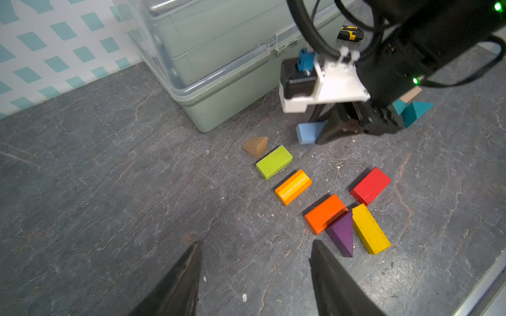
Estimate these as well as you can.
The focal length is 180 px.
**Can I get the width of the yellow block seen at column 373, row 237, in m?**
About 0.032 metres.

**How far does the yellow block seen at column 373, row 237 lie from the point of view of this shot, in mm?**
About 248 millimetres.

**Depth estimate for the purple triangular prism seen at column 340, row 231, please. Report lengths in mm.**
About 242 millimetres.

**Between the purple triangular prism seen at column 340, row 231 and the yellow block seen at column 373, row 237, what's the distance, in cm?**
About 5.1 centimetres.

